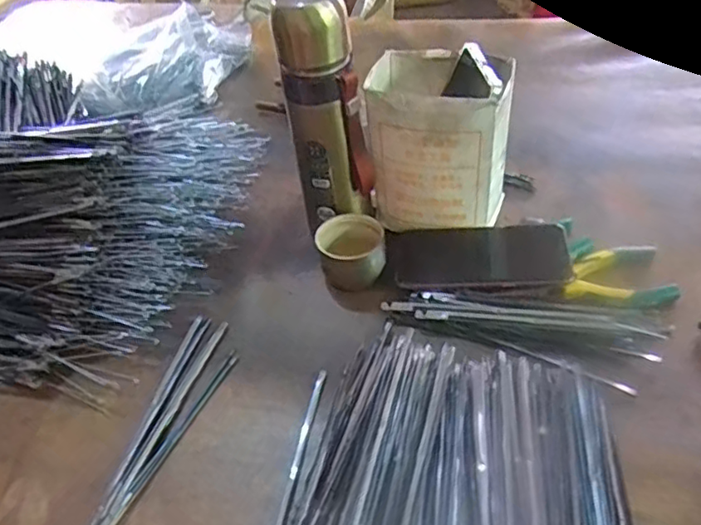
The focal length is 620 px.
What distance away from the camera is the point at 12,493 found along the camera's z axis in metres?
0.468

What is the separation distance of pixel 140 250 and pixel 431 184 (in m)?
0.273

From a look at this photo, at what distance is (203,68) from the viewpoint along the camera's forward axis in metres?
0.859

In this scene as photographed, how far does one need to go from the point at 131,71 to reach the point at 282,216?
0.398 meters

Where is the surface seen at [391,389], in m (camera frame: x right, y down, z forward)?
(0.032, 0.097, 0.476)

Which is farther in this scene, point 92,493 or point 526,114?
point 526,114

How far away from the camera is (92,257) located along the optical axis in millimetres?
551

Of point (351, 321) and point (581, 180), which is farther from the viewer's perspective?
point (581, 180)

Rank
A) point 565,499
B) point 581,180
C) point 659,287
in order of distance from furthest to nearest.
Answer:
point 581,180 > point 659,287 > point 565,499

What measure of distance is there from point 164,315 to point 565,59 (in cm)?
66.3

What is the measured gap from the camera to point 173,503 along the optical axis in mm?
450

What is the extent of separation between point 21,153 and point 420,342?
420 millimetres

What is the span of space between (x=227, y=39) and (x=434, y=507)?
841 mm

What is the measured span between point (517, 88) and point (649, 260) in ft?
1.170

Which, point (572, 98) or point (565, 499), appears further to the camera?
point (572, 98)

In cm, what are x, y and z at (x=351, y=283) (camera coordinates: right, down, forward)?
(0.1, 2.0, 57.4)

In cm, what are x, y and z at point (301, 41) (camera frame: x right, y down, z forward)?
(-4.0, -18.0, 50.4)

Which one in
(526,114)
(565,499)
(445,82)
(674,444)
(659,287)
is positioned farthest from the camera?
(526,114)

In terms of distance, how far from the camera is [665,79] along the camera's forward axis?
2.660 ft

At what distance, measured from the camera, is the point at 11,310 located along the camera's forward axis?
552mm

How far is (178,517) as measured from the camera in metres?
0.442

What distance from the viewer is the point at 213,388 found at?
52.1 centimetres

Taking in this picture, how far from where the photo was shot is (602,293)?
0.541 meters
